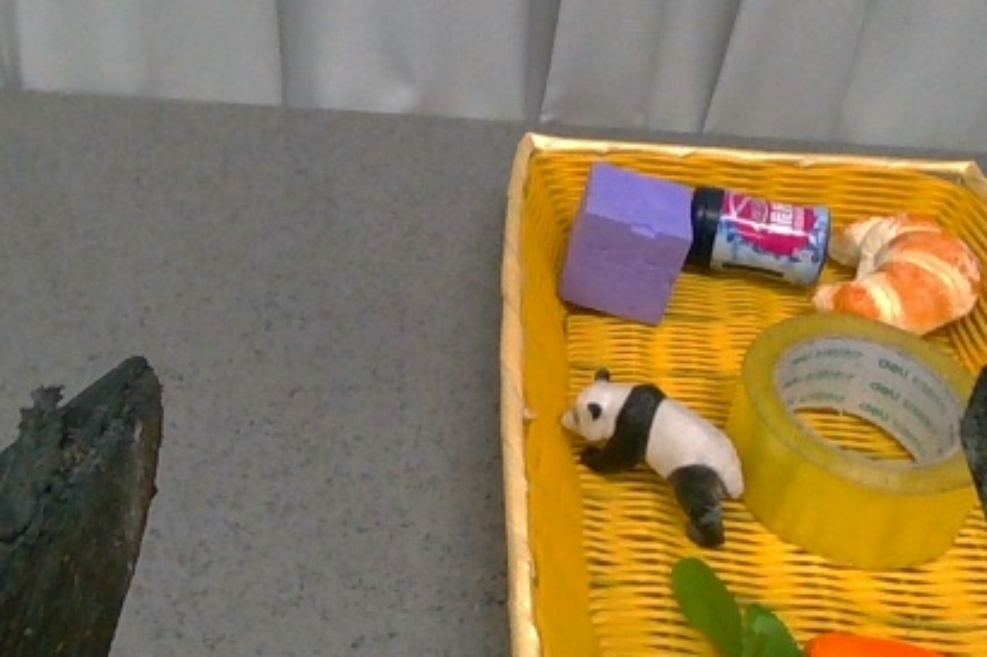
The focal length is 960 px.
**Question:** If this photo were flipped vertically, top to bottom, would the tape be on the right or left side of the panda?
**Answer:** right

**Question:** Which thirds line would the tape have to cross the centre of the frame to reach: right or left?
**Answer:** left

**Question:** Would shifting the gripper to the left, as the camera sees it, shrink its sideways misalignment with the purple block at x=629, y=239?
**Answer:** no

**Question:** Treated as a south-up map, would the tape lie to the south of the purple block at x=629, y=239?
**Answer:** no

**Question:** To keep clear of the purple block at x=629, y=239, should the operator jog the gripper to the right or left, as seen in the camera image?
**Answer:** left

**Question:** Turn the image a quarter turn counterclockwise. Which of the purple block at x=629, y=239 or the tape would then be further left?
**Answer:** the purple block

